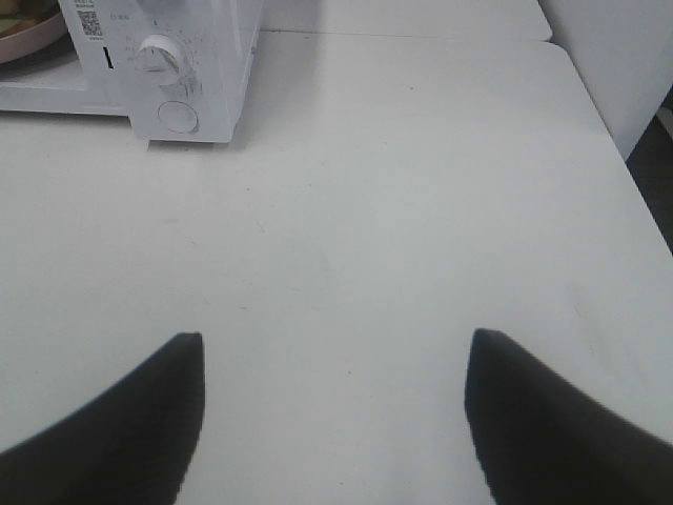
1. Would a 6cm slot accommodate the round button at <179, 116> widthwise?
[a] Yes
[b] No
[a]
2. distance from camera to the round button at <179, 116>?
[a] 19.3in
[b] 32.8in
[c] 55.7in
[a]
